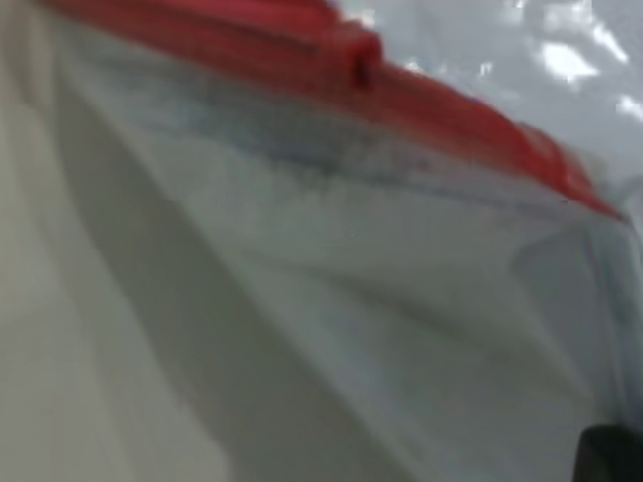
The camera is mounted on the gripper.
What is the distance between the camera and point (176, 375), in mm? Maybe 204 mm.
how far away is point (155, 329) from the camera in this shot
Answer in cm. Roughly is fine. 21 cm or so.
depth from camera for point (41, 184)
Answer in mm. Close to 215 mm.
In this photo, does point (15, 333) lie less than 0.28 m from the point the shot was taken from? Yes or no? yes
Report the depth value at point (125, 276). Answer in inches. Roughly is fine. Roughly 8 in from the viewpoint.
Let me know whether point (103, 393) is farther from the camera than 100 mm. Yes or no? yes
